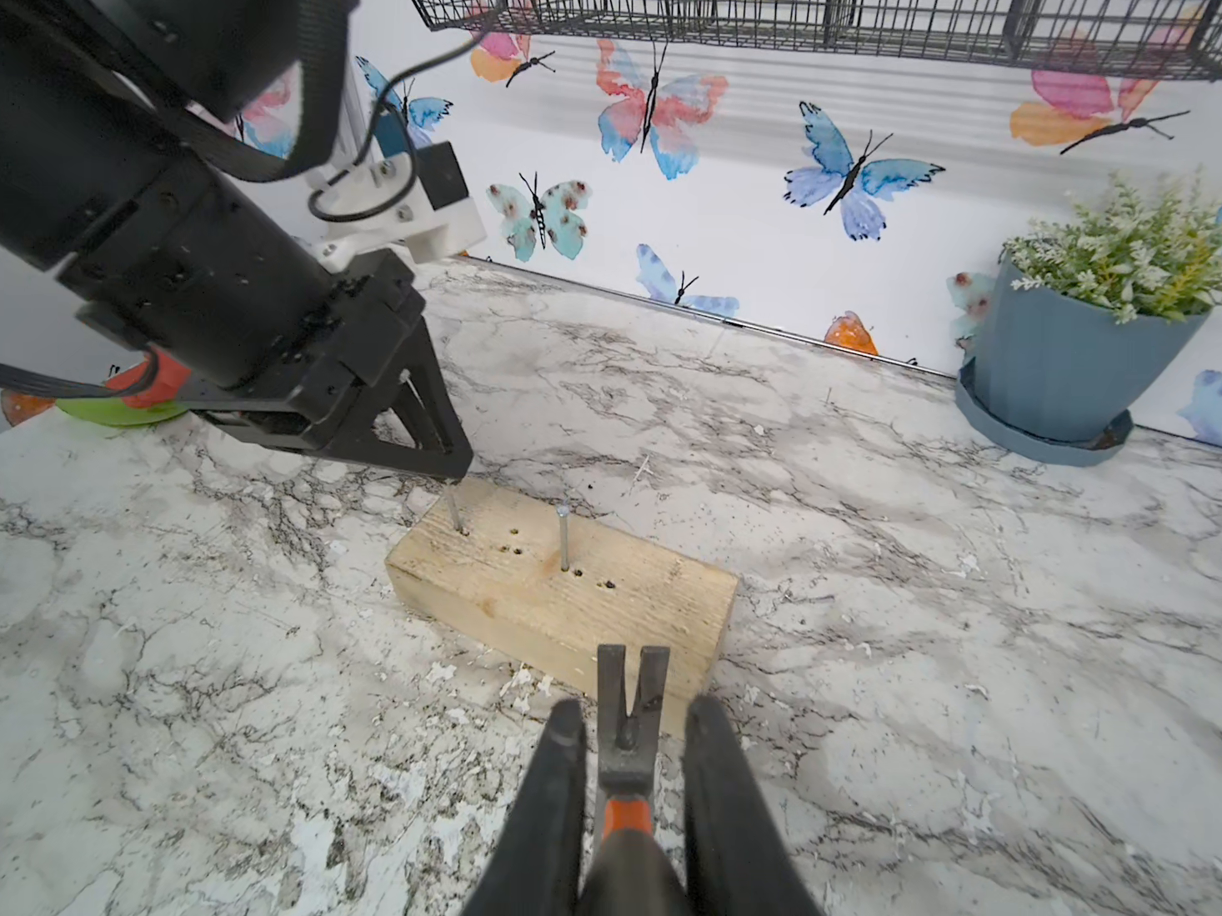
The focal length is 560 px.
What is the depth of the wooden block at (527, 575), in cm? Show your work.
Actual size ≈ 19.7 cm
Edges: (416, 525), (715, 659)
Size in the image = √((715 - 416)² + (659 - 525)²) = 328 px
Distance from the camera = focal length · actual size / size in the image = 560 · 19.7 / 328 = 33.6 cm
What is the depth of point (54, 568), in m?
0.377
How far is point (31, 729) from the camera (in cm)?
30.2
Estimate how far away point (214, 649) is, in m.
0.335
